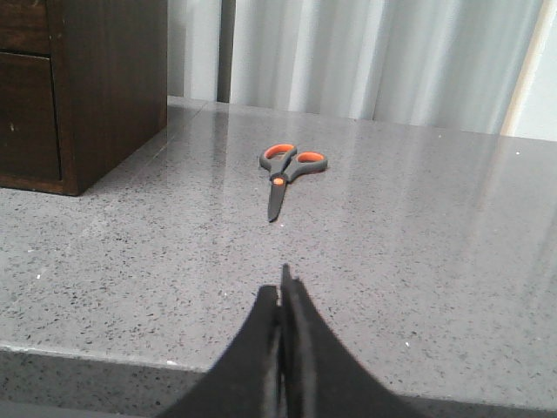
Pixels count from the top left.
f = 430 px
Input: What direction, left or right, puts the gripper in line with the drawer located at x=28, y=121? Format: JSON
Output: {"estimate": "left"}
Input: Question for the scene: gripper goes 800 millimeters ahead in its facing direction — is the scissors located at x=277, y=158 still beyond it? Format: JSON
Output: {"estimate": false}
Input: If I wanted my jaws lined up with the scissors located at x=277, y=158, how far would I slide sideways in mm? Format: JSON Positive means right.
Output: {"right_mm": -4}
